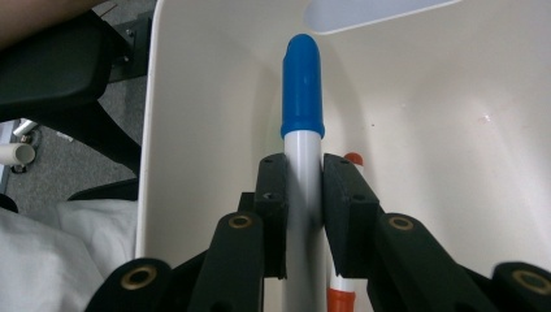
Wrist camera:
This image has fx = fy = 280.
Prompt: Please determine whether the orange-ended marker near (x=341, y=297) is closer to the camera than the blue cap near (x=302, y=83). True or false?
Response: false

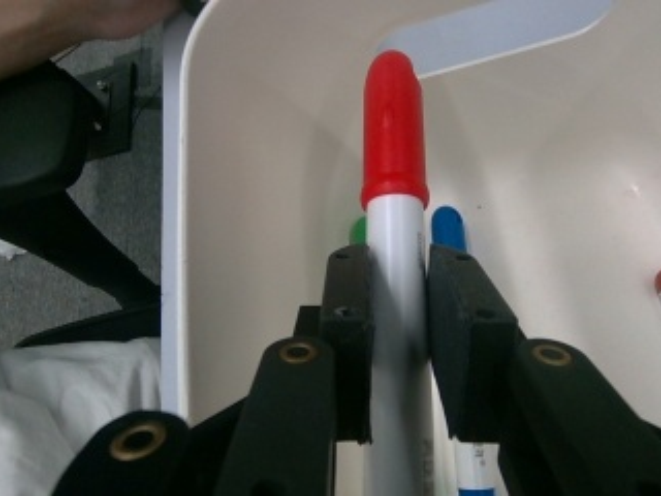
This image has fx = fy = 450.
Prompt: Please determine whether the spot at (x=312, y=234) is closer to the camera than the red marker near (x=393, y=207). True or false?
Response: false

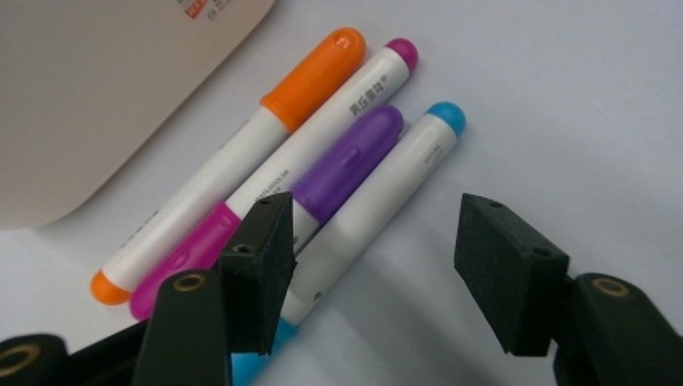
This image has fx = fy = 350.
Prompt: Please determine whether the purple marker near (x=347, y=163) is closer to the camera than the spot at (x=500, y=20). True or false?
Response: true

